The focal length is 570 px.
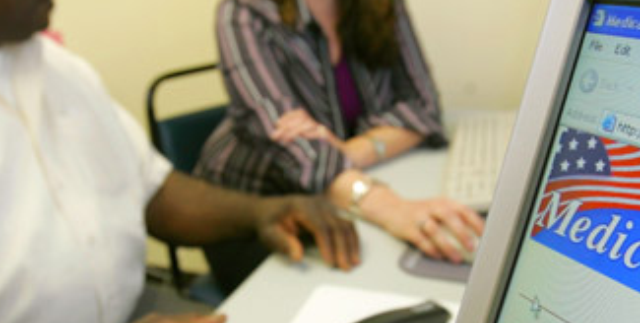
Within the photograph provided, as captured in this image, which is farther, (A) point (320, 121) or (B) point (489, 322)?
(A) point (320, 121)

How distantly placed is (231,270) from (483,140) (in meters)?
0.57

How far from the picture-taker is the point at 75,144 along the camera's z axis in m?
0.93

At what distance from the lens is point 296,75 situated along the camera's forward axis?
1.27 metres

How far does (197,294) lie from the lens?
3.81ft

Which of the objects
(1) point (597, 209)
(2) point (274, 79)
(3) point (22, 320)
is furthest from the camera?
(2) point (274, 79)

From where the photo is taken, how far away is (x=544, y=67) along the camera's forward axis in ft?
0.99

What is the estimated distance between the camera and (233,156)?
1.24m

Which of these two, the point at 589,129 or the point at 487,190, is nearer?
the point at 589,129

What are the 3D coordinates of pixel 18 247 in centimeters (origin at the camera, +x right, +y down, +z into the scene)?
(-42, 12, 79)

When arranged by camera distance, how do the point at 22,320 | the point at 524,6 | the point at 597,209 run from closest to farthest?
the point at 597,209, the point at 22,320, the point at 524,6

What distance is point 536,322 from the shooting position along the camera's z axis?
31 cm

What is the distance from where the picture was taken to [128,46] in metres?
1.96

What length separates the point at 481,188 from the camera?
0.96m

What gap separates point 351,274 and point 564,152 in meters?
0.52

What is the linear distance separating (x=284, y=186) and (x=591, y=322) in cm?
92

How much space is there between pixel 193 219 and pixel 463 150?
55cm

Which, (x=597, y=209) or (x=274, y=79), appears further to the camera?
(x=274, y=79)

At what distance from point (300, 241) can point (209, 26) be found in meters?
1.22

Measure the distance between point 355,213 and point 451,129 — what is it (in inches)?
22.7

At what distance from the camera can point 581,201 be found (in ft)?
0.96

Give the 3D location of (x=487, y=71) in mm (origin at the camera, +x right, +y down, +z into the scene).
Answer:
(476, -258, 1639)

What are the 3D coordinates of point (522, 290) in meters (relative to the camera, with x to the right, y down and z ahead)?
(0.11, 0.07, 0.32)
